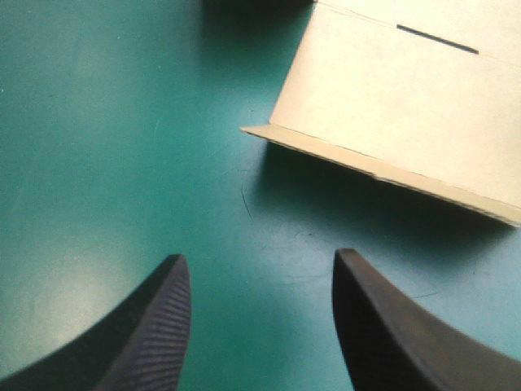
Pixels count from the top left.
Q: Do I correct left or right to get aligned with the box at (x=407, y=106)?
A: right
Q: Based on the wrist camera, what up or down move of the end effector aligns it with the box at (x=407, y=106), in mm? A rough figure will do.
A: up 19 millimetres
Q: Distance from the jaw tips to the box at (x=407, y=106) along the approach axis, in mm? A rough figure will do.
A: 171 millimetres
